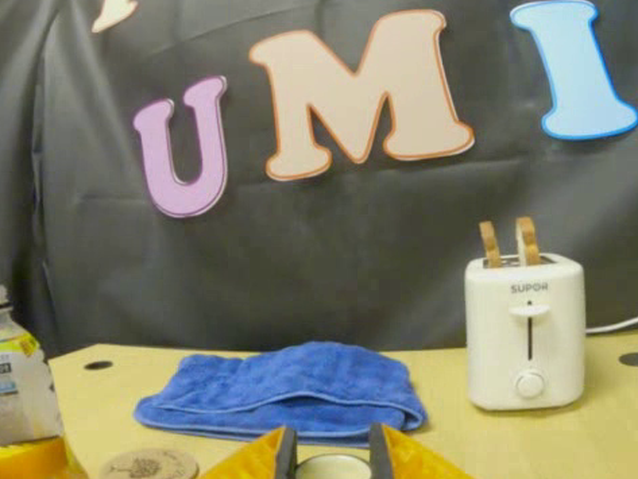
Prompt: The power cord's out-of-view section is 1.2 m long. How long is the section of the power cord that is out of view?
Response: 1.2 m

Prompt: What's nearer the camera in this picture, the spot at pixel (421, 103) or the blue towel seen at (281, 390)?
Response: the blue towel seen at (281, 390)

Prompt: Please tell me the depth of the coaster seen at (147, 468) as seen from the camera. Answer in cm.
Response: 33.1 centimeters

Prompt: Find which of the spot at pixel (403, 375) and the spot at pixel (269, 27) lies farther from the camera.
Response: the spot at pixel (269, 27)

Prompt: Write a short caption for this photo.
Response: A folded cloth and a kitchen appliance sit on a table in front of a dark backdrop with colorful letters.

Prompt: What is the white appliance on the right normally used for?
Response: It is used for toasting slices of bread.

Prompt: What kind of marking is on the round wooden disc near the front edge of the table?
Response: A dark printed design

Prompt: Tell me if the spot at pixel (143, 267) is farther away than the spot at pixel (534, 383).
Response: yes

